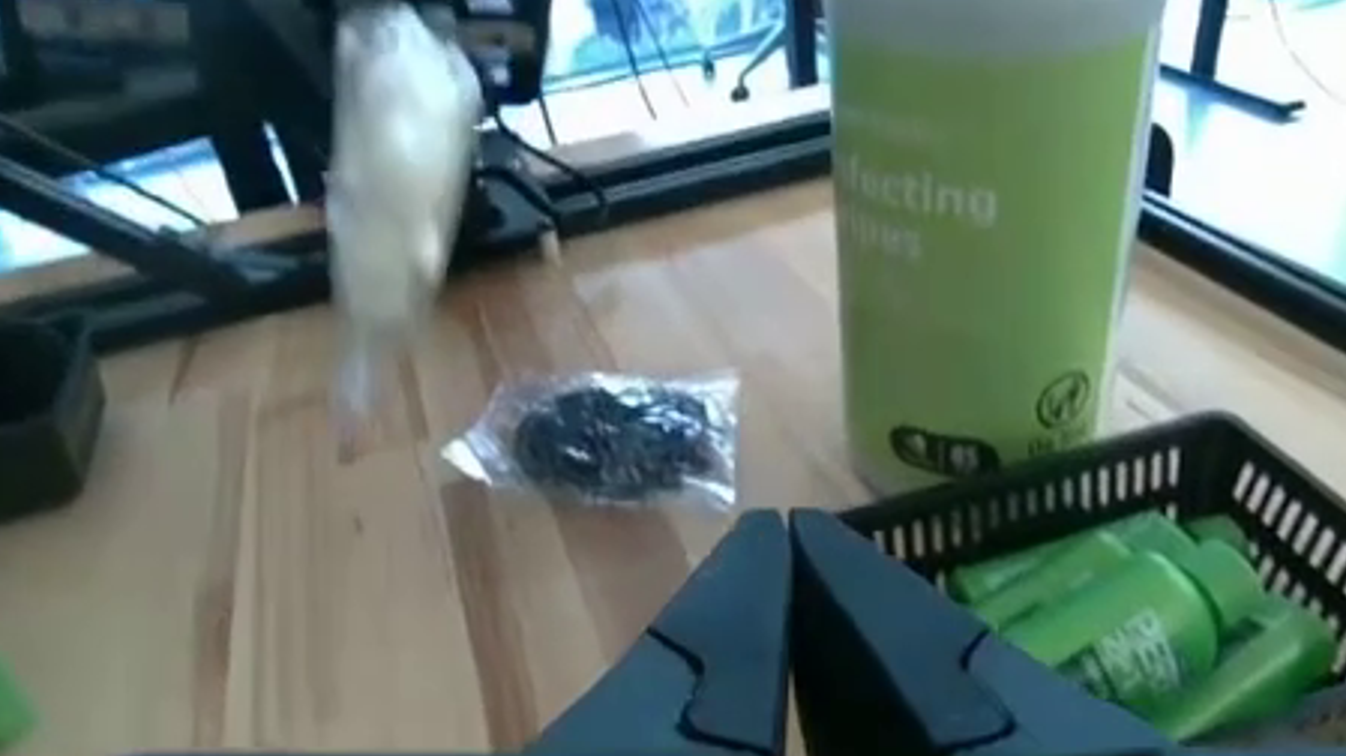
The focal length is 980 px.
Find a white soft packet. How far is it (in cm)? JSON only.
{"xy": [403, 73], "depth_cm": 27.2}
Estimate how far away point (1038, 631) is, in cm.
25.8
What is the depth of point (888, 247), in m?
0.329
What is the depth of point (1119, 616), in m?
0.255
